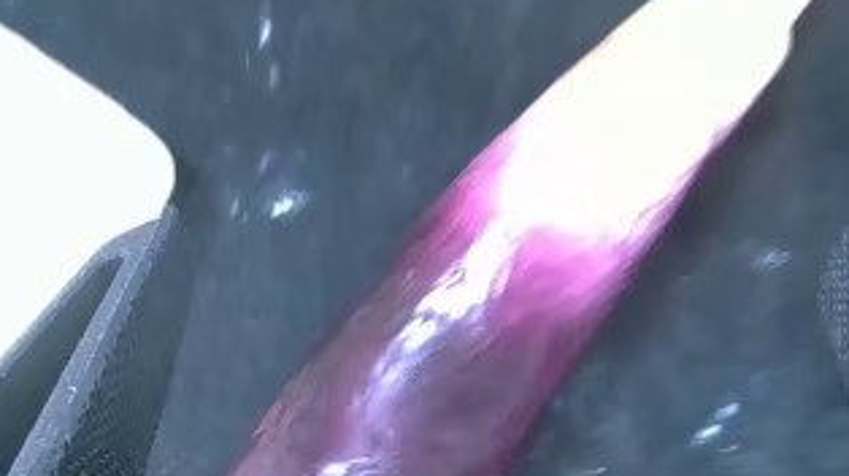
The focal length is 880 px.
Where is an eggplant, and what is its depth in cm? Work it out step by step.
Location: (387, 436)
Opposite edges: (434, 203), (595, 326)
Apparent size = √((595 - 434)² + (326 - 203)²) = 203 px
Actual size ≈ 3.6 cm
Distance from the camera = focal length × actual size / apparent size = 880 × 3.6 / 203 = 15.6 cm
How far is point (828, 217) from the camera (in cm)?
17.3
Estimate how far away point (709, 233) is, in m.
0.176
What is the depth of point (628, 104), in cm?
14.9
